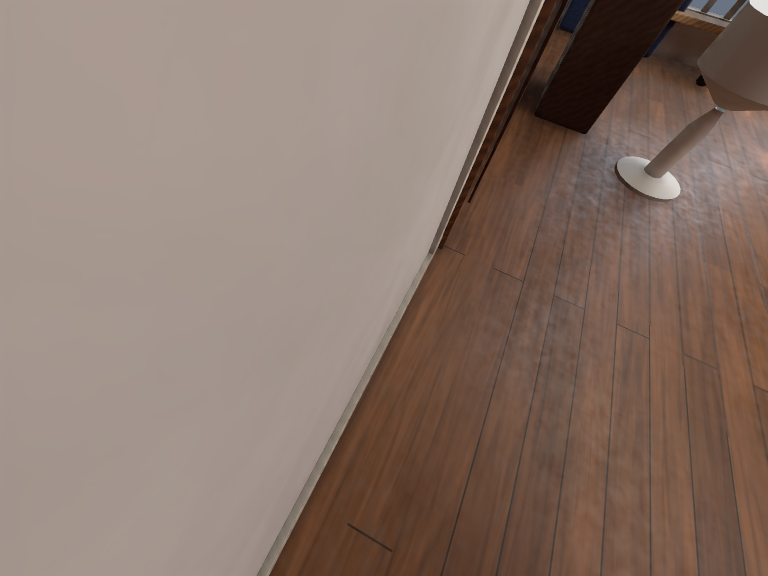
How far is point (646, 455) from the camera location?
0.956 m

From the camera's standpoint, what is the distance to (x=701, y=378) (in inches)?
44.08

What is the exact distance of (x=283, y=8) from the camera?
0.241 ft

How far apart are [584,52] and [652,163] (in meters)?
0.702

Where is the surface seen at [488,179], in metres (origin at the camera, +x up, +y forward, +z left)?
(0.564, 1.563, -0.543)

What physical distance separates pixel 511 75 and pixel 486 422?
3.080 feet

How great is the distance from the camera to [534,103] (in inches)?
79.97

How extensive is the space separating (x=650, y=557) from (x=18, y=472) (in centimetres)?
130.6

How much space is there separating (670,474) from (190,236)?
4.609ft

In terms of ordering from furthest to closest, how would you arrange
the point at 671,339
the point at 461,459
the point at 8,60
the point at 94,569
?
1. the point at 671,339
2. the point at 461,459
3. the point at 94,569
4. the point at 8,60

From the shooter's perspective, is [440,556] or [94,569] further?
[440,556]

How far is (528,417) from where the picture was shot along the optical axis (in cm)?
97.2

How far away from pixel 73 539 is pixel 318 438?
0.515 meters

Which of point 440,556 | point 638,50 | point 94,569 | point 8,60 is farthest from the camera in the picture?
point 638,50

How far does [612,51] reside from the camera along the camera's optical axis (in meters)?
1.561

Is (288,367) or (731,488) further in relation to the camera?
(731,488)

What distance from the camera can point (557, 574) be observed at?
77.9 cm

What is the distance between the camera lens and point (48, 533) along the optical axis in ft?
0.261

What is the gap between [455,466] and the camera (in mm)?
876

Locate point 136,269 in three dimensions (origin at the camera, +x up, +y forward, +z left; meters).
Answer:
(0.004, 0.069, 0.057)

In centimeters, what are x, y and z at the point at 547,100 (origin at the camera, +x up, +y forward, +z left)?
(114.8, 184.1, -100.1)

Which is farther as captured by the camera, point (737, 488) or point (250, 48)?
point (737, 488)

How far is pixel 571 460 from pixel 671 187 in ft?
5.458
